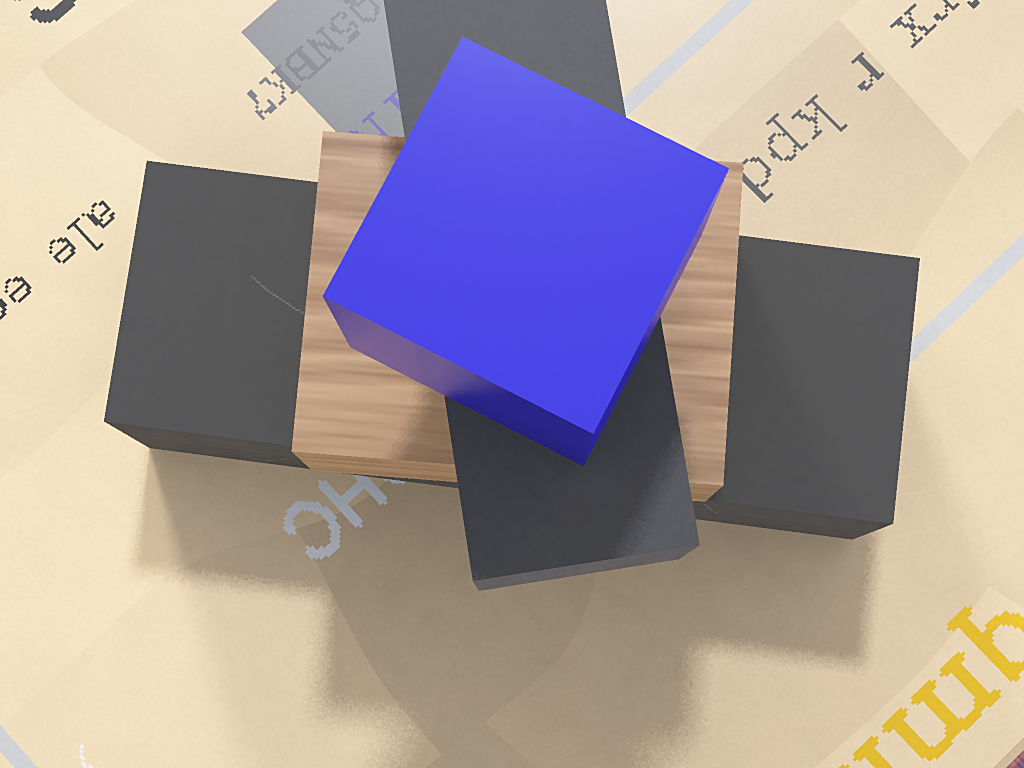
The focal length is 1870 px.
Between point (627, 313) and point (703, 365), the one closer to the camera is point (627, 313).
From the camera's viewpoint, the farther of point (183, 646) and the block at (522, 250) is point (183, 646).
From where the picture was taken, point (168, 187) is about 11.9 inches away.
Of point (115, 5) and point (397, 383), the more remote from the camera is point (115, 5).
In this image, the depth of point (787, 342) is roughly 11.8 inches.
